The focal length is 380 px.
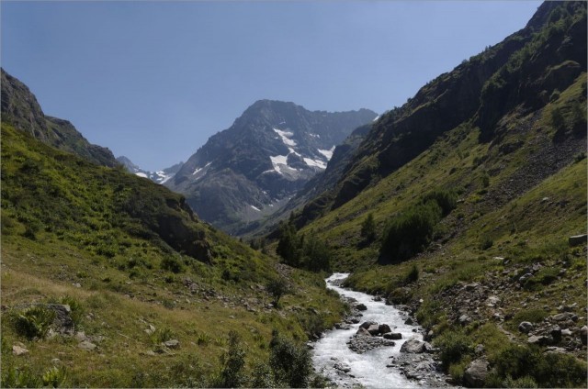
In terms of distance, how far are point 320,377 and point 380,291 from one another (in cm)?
4565

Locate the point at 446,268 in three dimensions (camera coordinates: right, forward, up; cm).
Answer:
(2403, 5944, -1162)

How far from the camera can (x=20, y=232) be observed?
35156 millimetres

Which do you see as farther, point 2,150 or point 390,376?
point 2,150

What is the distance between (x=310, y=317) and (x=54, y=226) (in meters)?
28.9

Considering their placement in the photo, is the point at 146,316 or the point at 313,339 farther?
the point at 313,339

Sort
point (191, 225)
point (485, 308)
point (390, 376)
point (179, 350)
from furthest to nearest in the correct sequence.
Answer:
1. point (191, 225)
2. point (485, 308)
3. point (390, 376)
4. point (179, 350)

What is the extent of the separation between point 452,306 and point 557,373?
17368mm

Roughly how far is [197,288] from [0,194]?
76.4 ft

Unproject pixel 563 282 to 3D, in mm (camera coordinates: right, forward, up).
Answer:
(21488, 30156, -6992)

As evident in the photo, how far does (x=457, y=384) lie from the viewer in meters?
24.5

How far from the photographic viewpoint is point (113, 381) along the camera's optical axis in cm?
1652

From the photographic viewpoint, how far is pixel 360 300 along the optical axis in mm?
61406

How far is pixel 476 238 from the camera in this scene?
73.4m

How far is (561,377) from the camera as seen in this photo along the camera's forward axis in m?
20.7

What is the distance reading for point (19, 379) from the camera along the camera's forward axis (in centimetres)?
1379

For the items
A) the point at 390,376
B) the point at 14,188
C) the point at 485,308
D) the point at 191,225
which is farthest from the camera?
the point at 191,225

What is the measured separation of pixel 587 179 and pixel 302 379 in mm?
61211

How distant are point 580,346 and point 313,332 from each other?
23.4 metres

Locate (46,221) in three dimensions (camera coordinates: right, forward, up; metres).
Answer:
(-26.05, 39.81, -2.85)

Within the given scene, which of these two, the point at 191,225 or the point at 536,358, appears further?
the point at 191,225

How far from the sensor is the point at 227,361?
72.9 ft

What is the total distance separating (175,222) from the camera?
50719mm
